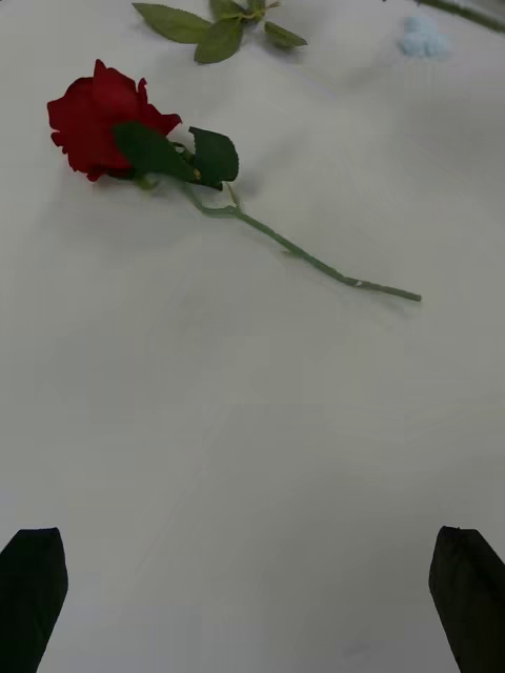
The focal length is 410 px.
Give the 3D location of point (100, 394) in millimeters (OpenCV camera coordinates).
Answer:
(-102, 39, 280)

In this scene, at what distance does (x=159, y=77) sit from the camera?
14.65 inches

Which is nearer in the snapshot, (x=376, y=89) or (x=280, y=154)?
(x=280, y=154)

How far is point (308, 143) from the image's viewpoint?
1.221 ft

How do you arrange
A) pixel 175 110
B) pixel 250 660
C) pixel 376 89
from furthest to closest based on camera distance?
pixel 376 89
pixel 175 110
pixel 250 660

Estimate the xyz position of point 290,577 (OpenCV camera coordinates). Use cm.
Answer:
(2.6, 15.4, 26.1)

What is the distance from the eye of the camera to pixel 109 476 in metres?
0.265

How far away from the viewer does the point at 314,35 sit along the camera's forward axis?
1.374 feet

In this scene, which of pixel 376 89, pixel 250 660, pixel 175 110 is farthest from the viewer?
pixel 376 89

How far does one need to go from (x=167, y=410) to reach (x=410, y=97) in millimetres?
386

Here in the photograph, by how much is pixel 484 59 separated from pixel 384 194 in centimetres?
23.6

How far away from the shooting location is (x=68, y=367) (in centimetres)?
28.2

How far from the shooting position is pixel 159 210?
0.329 metres

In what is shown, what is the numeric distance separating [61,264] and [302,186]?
0.207 metres

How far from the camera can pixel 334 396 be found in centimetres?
30.2

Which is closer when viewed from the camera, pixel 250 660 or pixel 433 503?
pixel 250 660

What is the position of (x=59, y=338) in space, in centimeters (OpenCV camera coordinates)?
(-13.3, 0.1, 28.7)

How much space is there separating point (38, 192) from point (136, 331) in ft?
0.456

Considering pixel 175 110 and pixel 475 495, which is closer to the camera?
pixel 475 495

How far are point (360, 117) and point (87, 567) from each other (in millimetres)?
431

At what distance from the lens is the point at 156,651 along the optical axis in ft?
0.785

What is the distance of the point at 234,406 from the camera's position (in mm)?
290

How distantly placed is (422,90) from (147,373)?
1.286ft
